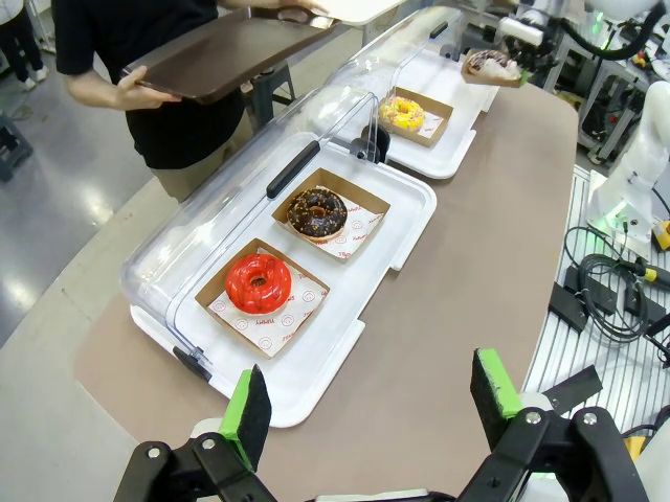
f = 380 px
The direction from the box at 354,234 to the black handle at 312,149 in the image: down or up? up
Check this for me: is the red glazed donut at 259,279 wider than 17cm? no
Which vertical direction in the frame gets the red glazed donut at 259,279 over to the black handle at 312,149? up
The location of the box at 354,234: how do I move the chocolate donut at 317,211 there, using the camera's left/right, up/down and forward/back? In centimeters, please. Count right and down and forward as positive. +5.7, +3.6, +0.6
